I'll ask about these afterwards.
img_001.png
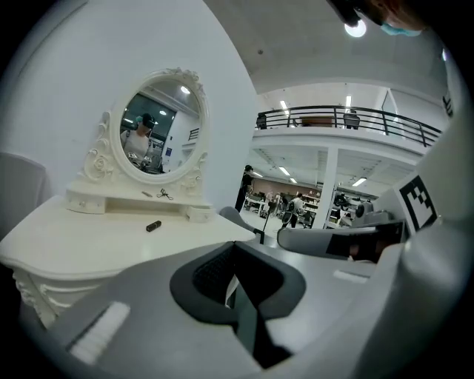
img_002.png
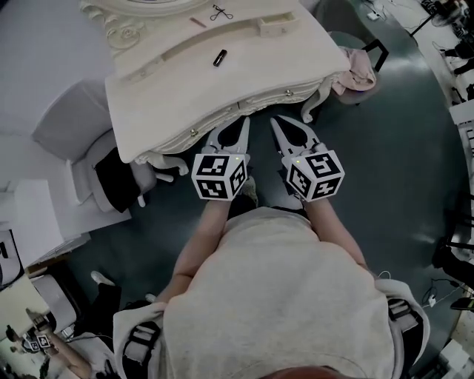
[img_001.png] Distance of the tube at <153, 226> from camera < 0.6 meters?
Yes.

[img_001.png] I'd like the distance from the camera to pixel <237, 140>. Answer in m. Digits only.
0.98

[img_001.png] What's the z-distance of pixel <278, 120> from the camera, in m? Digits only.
2.96

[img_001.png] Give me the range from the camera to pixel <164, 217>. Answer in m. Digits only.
0.49

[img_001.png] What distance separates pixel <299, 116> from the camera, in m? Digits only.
2.71

